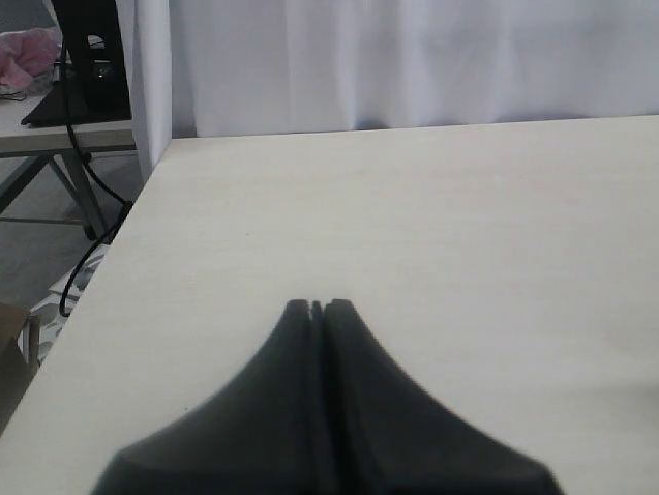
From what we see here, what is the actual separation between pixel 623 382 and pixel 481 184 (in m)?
0.261

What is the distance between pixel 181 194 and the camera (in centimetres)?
56.1

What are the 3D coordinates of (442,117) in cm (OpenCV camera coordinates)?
(14.7, -16.9, 65.9)

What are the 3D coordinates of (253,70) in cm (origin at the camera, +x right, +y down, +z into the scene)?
(-9.4, -22.0, 62.7)

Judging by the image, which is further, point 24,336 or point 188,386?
point 24,336

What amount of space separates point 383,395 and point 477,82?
0.623 meters

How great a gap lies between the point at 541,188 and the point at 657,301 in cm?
17.6

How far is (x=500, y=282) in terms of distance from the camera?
0.408 metres

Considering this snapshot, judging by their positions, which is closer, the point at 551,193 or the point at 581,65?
the point at 551,193

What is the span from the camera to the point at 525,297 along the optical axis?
1.284 ft

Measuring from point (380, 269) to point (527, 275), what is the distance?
0.384 feet

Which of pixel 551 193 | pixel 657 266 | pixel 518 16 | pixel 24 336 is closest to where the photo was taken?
pixel 657 266

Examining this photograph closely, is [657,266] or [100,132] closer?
[657,266]

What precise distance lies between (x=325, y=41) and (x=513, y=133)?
257mm

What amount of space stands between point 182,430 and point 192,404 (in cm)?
29.9

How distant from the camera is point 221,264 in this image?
17.87 inches

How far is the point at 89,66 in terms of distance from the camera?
78.6cm

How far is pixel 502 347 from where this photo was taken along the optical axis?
1.156 feet

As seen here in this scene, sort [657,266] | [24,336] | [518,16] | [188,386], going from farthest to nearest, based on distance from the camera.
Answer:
[24,336] → [518,16] → [657,266] → [188,386]

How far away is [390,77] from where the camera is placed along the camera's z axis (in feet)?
2.059

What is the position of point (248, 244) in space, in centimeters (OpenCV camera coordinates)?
(-7.6, -0.2, 47.6)

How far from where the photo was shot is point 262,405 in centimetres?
7.2

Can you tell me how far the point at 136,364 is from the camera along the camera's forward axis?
0.369 meters
